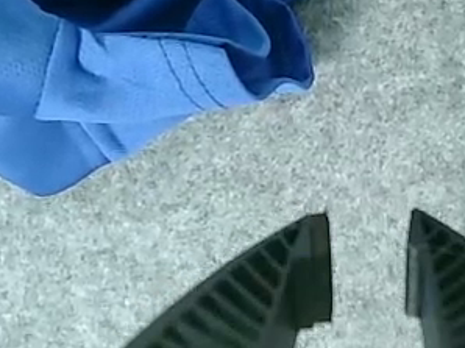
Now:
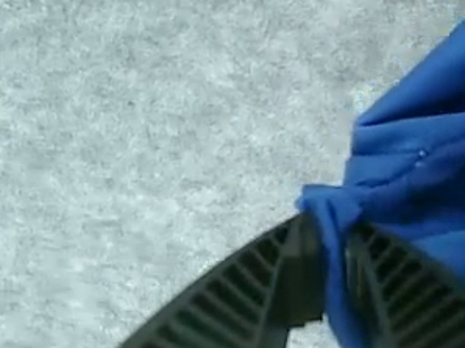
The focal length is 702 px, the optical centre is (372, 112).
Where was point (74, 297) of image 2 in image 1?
[80, 321]
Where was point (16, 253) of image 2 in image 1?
[25, 290]
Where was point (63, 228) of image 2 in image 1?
[64, 262]
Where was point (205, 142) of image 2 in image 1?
[175, 170]
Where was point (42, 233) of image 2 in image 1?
[47, 269]
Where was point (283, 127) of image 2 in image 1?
[238, 148]
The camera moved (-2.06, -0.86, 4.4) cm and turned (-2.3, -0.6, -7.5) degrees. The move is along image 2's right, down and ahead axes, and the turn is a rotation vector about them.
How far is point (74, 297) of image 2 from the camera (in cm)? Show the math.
Match in image 1: (80, 321)
Lens distortion: small
Without the rotation = (80, 321) rotated by (2.3, 0.6, 7.5) degrees = (69, 251)
Disparity in y = 251 − 297 = -46 px
Pixels from centre = 251 − 112 = 139 px
Depth = (focal length × move down − pixels from centre × move ahead) ÷ disparity = (702 × (-0.86) − 139 × 4.4) ÷ (-46) = (-603.72 − 611.6) ÷ (-46) = -1215.32 ÷ (-46) = 26.4 cm
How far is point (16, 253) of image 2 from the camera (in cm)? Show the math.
Match in image 1: (25, 290)
Lens distortion: small
Without the rotation = (25, 290) rotated by (2.3, 0.6, 7.5) degrees = (19, 214)
Disparity in y = 214 − 253 = -39 px
Pixels from centre = 214 − 112 = 102 px
Depth = (focal length × move down − pixels from centre × move ahead) ÷ disparity = (702 × (-0.86) − 102 × 4.4) ÷ (-39) = (-603.72 − 448.8) ÷ (-39) = -1052.52 ÷ (-39) = 27.0 cm
